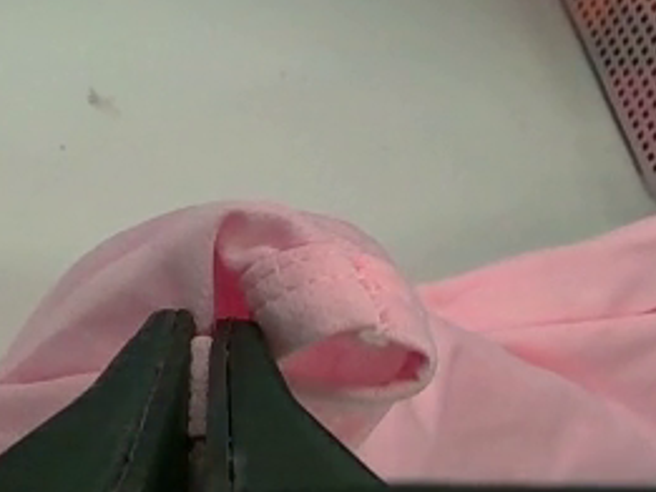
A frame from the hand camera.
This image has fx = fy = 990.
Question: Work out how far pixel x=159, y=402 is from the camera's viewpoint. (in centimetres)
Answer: Approx. 10.7 cm

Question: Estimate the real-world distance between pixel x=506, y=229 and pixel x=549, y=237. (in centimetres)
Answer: Approx. 3.8 cm

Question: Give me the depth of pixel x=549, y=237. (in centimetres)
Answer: Approx. 71.0 cm

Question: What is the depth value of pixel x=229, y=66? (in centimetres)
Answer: Approx. 63.0 cm

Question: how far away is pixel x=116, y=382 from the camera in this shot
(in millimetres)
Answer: Approx. 110 mm

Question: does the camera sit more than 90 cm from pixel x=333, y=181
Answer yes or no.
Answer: No

